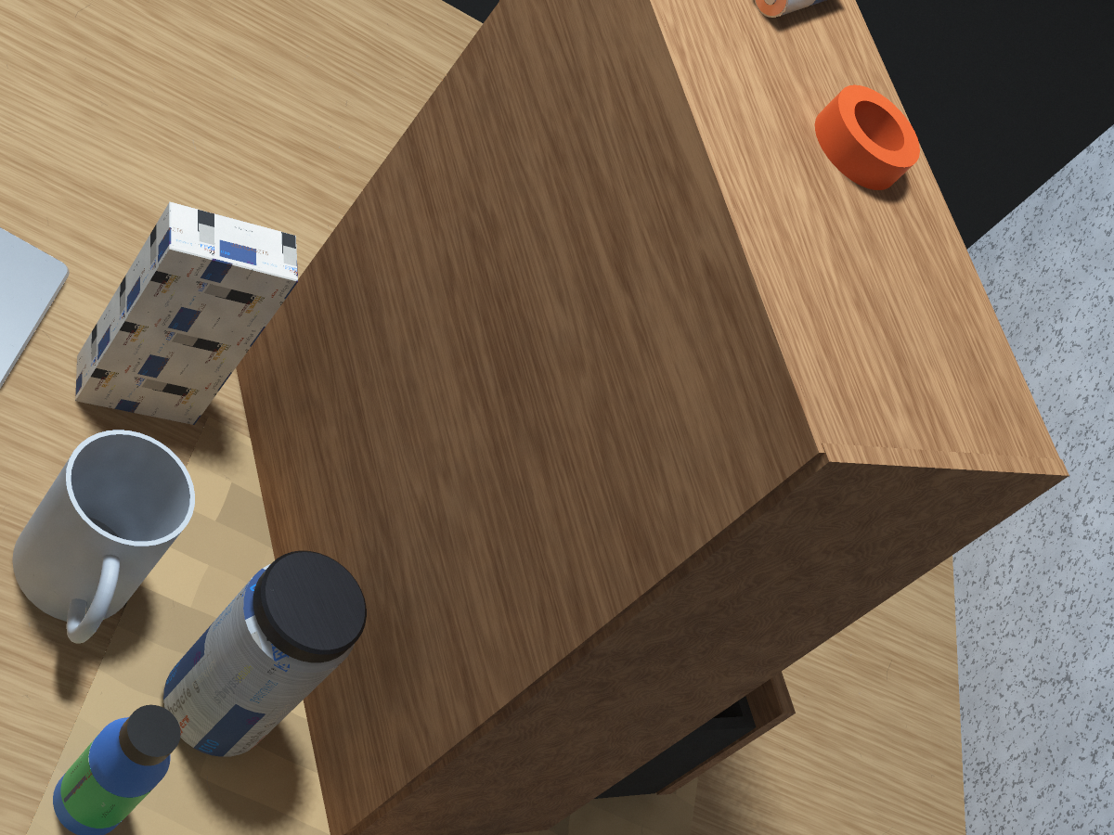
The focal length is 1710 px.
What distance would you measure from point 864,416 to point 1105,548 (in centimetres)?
68.4

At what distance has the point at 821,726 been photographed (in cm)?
134.3

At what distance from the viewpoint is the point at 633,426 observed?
2.740ft

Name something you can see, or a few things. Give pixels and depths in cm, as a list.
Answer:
- box [186, 314]: 107.1 cm

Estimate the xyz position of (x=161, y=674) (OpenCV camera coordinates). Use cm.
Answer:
(-24.6, 16.0, 106.2)

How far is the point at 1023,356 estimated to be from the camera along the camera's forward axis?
5.184ft

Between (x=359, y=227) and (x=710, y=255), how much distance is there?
349 mm

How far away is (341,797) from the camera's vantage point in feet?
3.467

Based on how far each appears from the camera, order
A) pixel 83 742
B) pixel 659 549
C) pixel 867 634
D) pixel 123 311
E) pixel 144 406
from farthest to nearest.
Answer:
pixel 867 634 → pixel 144 406 → pixel 123 311 → pixel 83 742 → pixel 659 549

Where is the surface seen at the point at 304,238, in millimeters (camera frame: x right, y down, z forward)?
(-196, -139, 1325)

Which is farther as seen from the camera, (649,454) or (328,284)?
(328,284)

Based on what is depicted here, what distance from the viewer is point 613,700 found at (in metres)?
0.940

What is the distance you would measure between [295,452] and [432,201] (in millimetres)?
222

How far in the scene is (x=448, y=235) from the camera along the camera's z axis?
990mm

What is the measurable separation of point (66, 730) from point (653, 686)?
35.4cm

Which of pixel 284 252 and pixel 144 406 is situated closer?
pixel 284 252

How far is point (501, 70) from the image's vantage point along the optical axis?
95.3cm

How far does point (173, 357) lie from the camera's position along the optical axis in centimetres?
110.7
